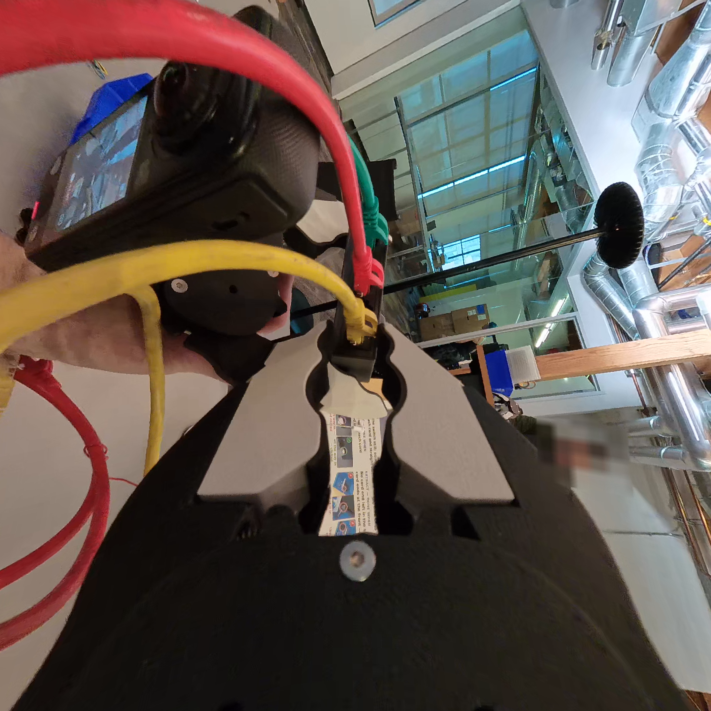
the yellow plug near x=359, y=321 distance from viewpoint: 13.2 cm
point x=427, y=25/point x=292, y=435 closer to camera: point x=292, y=435
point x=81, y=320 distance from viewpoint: 13.9 cm
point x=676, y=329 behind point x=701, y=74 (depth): 54.0 cm
